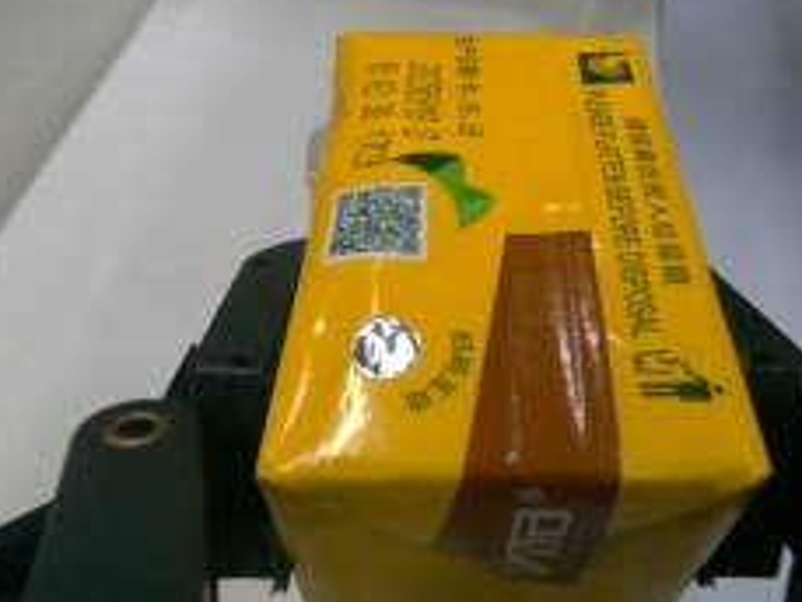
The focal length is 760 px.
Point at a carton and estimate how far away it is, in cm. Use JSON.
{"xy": [485, 344], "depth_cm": 7.0}
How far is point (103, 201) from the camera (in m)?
0.239
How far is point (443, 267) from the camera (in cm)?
7.5
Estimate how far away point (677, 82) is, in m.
0.274
